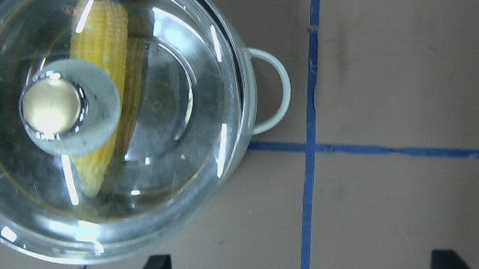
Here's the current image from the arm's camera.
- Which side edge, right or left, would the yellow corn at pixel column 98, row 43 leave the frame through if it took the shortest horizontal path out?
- left
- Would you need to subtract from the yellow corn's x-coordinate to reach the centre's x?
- no
